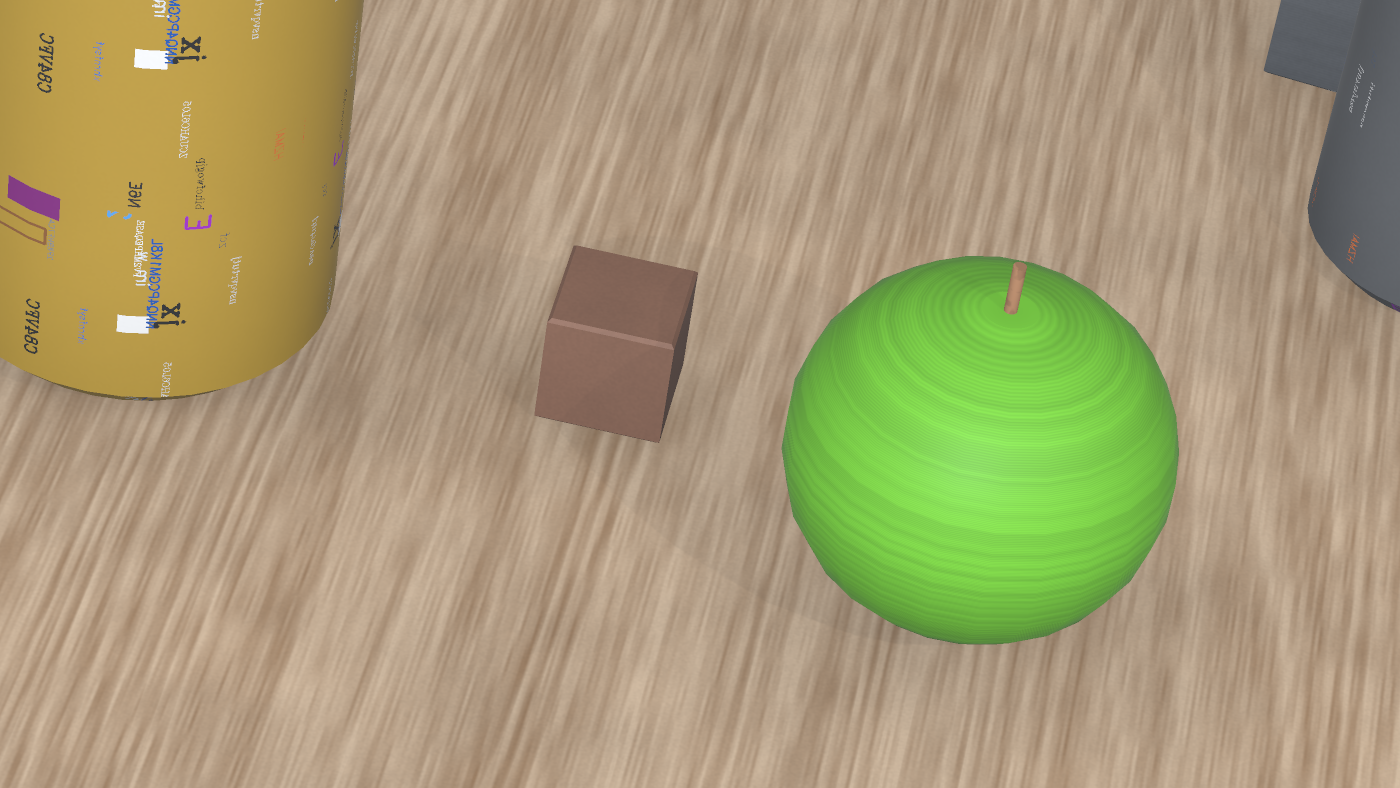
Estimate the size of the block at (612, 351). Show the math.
Actual span ~ 3.4 cm
Edges: (596, 428), (633, 258)
Span in pixels = sqrt((633 - 596)**2 + (428 - 258)**2) = 174 px
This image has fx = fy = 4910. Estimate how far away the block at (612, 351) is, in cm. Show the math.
Distance = focal length * actual span / span in pixels = 4910 * 3.4 / 174 = 95.9 cm
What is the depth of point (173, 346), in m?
0.925
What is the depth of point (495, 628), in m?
0.904
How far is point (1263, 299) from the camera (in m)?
1.009
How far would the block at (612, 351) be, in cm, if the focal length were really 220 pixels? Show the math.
Distance = focal length * actual span / span in pixels = 220 * 3.4 / 174 = 4.3 cm
